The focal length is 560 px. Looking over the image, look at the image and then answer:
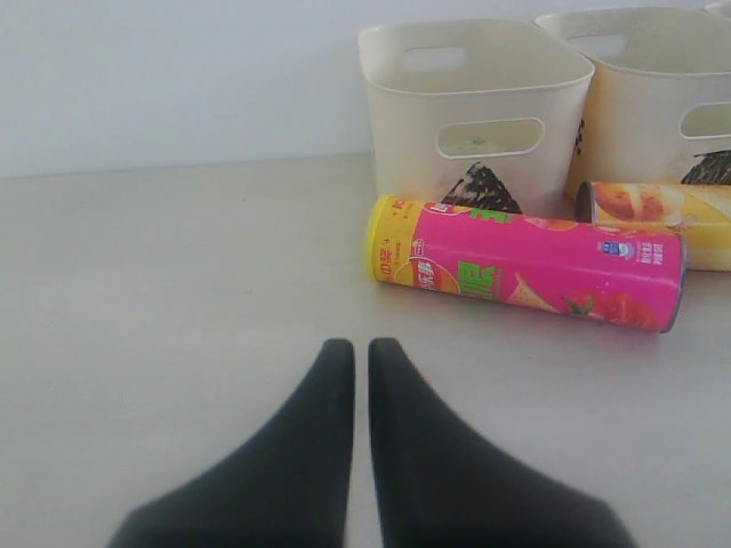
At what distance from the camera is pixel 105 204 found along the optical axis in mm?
610

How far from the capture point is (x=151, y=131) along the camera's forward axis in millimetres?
669

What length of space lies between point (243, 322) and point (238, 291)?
4.1 centimetres

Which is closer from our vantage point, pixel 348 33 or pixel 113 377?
pixel 113 377

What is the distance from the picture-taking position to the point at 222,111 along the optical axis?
0.662m

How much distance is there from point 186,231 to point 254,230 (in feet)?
0.219

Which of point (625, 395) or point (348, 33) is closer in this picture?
point (625, 395)

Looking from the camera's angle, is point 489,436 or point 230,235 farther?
point 230,235

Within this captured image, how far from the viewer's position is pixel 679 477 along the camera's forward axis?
0.300m

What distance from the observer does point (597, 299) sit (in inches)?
14.64

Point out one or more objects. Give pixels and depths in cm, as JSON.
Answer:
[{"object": "magenta tube", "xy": [525, 260], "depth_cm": 38.0}]

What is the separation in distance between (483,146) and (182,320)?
393 mm

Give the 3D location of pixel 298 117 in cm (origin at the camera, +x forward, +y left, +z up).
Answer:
(67.2, 7.7, 15.7)

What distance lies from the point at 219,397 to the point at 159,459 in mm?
51

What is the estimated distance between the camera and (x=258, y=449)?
0.074 meters

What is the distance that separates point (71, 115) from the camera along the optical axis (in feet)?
2.139

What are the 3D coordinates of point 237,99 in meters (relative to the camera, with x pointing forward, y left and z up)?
(0.655, 0.147, 0.173)

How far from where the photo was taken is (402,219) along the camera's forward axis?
0.418 m
